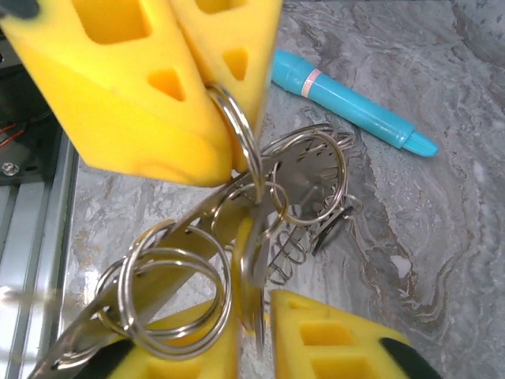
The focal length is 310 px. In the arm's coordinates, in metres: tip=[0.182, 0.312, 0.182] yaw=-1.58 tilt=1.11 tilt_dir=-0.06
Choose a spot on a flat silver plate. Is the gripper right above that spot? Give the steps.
Flat silver plate: at (162, 264)
Where the gripper would land: (231, 377)
Error right in the image ≈ -0.027 m
Error up in the image ≈ 0.006 m
Image right, in the arm's axes = (cos(yaw), sin(yaw)) = (cos(-1.58), sin(-1.58)) = (-0.009, -1.000)
Image up, in the arm's axes = (-sin(yaw), cos(yaw)) = (1.000, -0.009)
Move = error right × image right + error up × image up = -0.027 × (-0.009, -1.000) + 0.006 × (1.000, -0.009) = (0.006, 0.027) m
New position = tip + move = (0.182, 0.312) + (0.006, 0.027) = (0.188, 0.339) m
Distance to move = √(0.006² + 0.027²) = 0.028 m
Lined up (within 0.02 m)? 0.028 ≥ 0.02, so no
